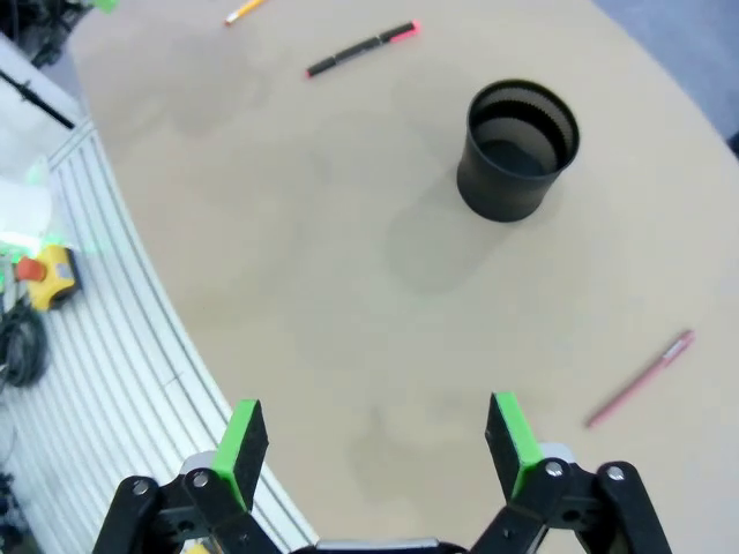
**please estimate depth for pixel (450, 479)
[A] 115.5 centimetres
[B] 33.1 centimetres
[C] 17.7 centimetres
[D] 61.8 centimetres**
B

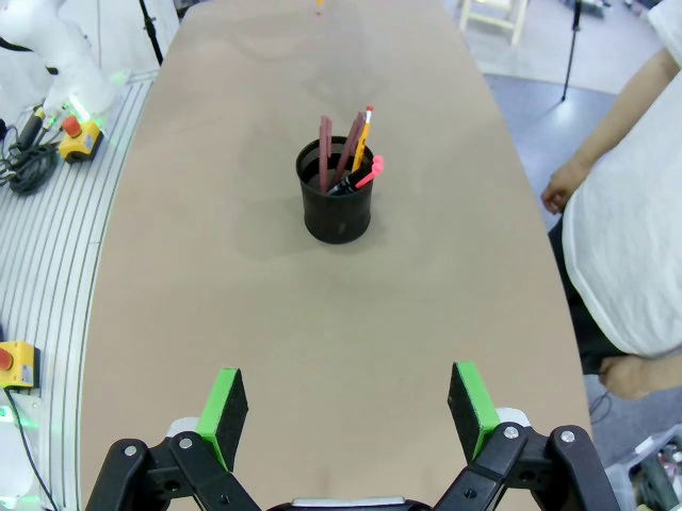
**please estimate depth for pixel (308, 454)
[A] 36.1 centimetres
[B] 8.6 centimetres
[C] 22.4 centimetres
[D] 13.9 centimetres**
A

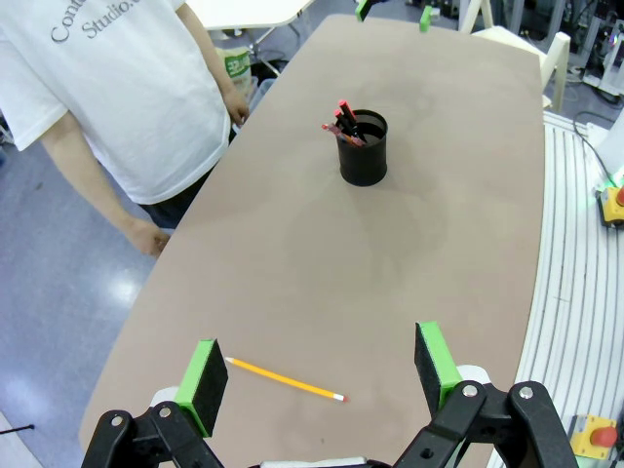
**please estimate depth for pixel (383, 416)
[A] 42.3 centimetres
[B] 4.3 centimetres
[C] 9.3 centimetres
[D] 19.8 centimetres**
A

